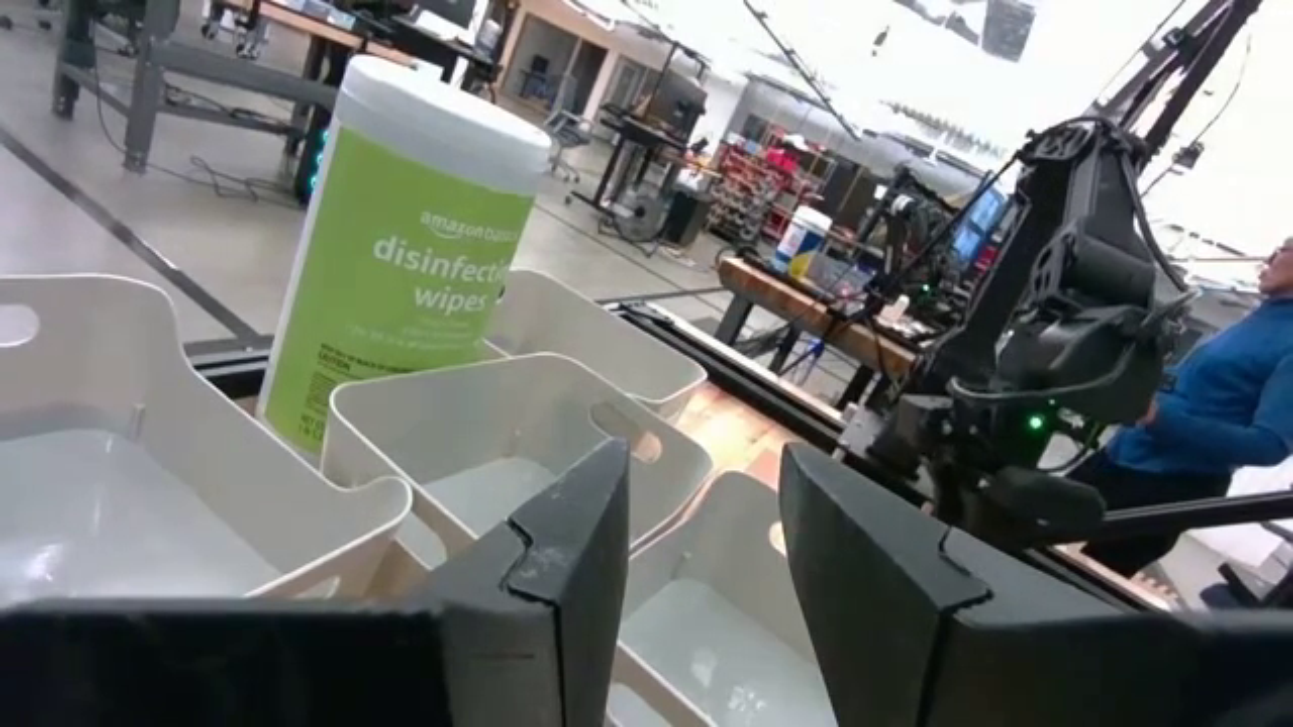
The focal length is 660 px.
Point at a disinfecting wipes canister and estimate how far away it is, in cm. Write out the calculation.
Pixel: (433, 158)
Edges: (302, 242), (494, 303)
Apparent span = sqrt((494 - 302)**2 + (303 - 242)**2) = 201 px
Real span ~ 9.8 cm
Distance from the camera = focal length * real span / apparent span = 660 * 9.8 / 201 = 32.2 cm
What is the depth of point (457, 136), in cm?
29.6
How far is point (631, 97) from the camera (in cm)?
500.7
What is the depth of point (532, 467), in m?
0.45
